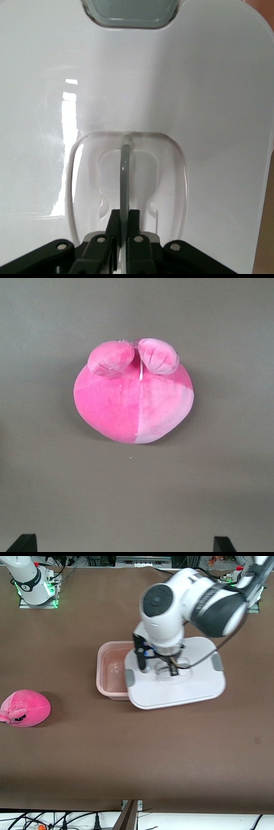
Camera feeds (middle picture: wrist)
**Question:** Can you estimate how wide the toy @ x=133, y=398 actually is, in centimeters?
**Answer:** 18.6 centimeters

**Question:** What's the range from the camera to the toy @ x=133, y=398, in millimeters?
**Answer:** 409 millimeters

